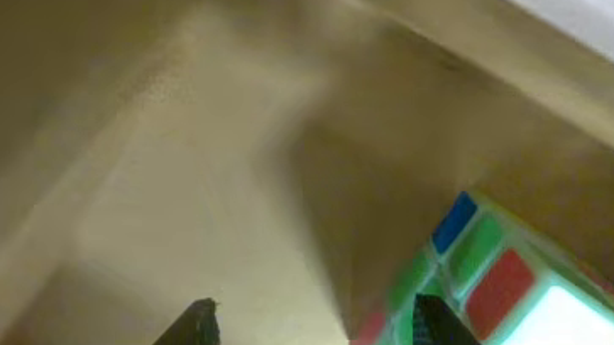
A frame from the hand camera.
distance from camera to pixel column 290, row 200? Roughly is fine.
=> The camera is separated from pixel column 290, row 200 by 0.15 metres.
depth from camera for pixel column 202, row 104
Roughly is fine.
=> Measured from the camera, pixel column 202, row 104 is 0.15 metres away.
Tell me the distance between pixel column 202, row 104 and pixel column 594, row 235. Roughly is fine.
=> From pixel column 202, row 104 to pixel column 594, row 235 it is 0.11 metres.
